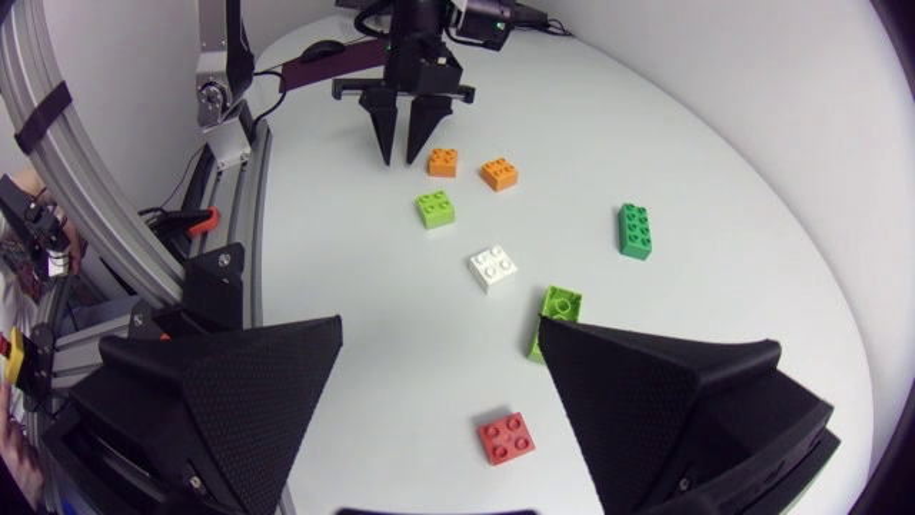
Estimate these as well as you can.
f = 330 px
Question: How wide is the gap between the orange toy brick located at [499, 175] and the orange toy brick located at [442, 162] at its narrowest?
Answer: 3.0 cm

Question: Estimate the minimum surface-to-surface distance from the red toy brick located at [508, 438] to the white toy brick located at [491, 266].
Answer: 10.9 cm

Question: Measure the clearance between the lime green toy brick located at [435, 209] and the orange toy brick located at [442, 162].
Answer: 5.2 cm

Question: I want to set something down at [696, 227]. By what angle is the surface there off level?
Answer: 0°

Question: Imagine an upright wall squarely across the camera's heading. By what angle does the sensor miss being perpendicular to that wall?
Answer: 36°

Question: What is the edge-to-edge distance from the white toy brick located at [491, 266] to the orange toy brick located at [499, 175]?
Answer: 9.5 cm

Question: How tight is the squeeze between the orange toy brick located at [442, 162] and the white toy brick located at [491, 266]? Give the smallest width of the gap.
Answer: 12.5 cm

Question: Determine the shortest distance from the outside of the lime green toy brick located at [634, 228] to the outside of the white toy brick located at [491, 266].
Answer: 12.5 cm

